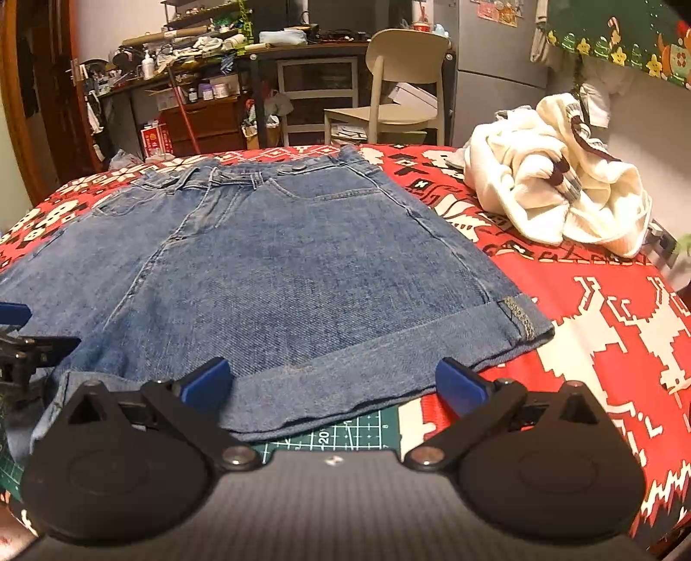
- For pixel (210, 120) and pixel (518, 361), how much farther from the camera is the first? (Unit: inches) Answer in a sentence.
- The camera's distance to pixel (210, 120) is greater than its distance to pixel (518, 361) by 54.4 inches.
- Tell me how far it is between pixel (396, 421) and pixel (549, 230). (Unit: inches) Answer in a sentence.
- As the crow flies, pixel (396, 421) to pixel (549, 230) is 9.3 inches.
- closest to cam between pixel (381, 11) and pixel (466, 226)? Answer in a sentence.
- Of pixel (381, 11) and pixel (466, 226), the shallower in depth is pixel (466, 226).
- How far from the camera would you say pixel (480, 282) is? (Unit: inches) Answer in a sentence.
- Looking through the camera, pixel (480, 282) is about 8.0 inches away.
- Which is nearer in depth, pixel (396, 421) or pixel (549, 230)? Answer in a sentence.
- Pixel (396, 421) and pixel (549, 230) differ in depth, and the closer of them is pixel (396, 421).
